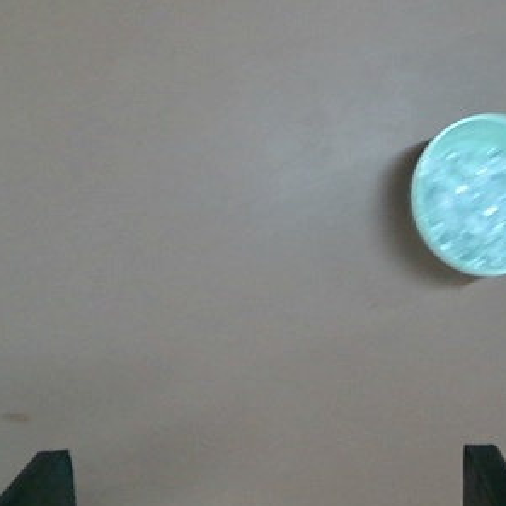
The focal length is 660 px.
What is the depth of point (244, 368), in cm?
55.9
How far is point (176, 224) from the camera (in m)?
0.555
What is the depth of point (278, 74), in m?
0.578
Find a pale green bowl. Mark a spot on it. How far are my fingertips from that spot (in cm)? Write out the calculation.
Where the fingertips would meet: pixel (270, 459), depth ≈ 16.4 cm
Pale green bowl: pixel (505, 132), depth ≈ 57.0 cm
Forward = object depth − fingertip depth = 57.0 − 16.4 = 40.6 cm
Right of the fingertips ≈ 17.6 cm
Down from the fingertips ≈ -13.5 cm
Straight-line distance = √(forward² + right² + down²) = √(40.6² + 17.6² + (-13.5)²) = 46.3 cm
